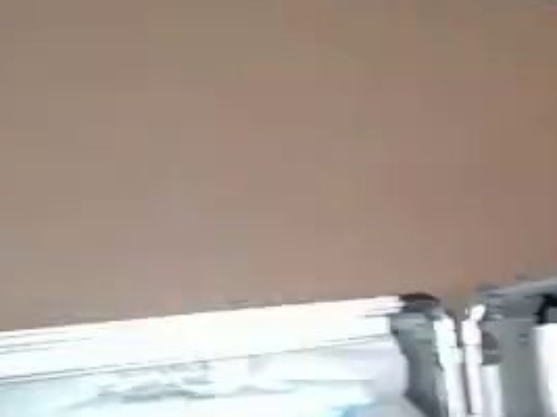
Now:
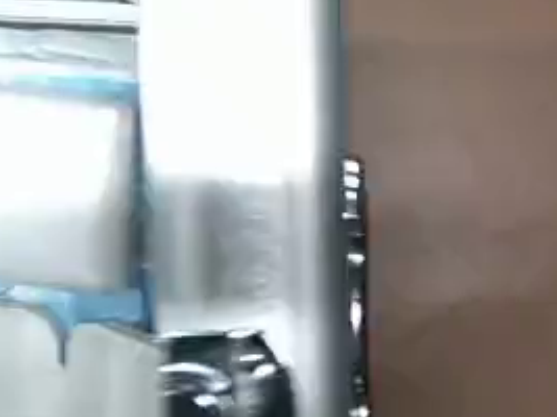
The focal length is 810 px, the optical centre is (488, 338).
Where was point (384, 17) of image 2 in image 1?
[480, 265]
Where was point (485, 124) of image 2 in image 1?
out of view
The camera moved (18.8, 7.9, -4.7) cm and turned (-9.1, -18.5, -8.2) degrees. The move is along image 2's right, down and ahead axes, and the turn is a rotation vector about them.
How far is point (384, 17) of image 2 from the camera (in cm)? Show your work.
Match in image 1: (480, 265)
Lens distortion: small
Without the rotation = (480, 265) rotated by (9.1, 18.5, 8.2) degrees = (775, 143)
Disparity in x = 775 - 384 = 391 px
Pixels from centre = 775 - 488 = 287 px
Depth = (focal length · move right - pixels from centre · move ahead) / disparity = (810 · 18.8 - 287 · (-4.7)) / 391 = (15228 - (-1348.9)) / 391 = 16576.9 / 391 = 42.4 cm
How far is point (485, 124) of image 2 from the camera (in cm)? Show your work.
Match in image 1: out of view, so can't triangulate
Depth by eye ≈ 44.3 cm
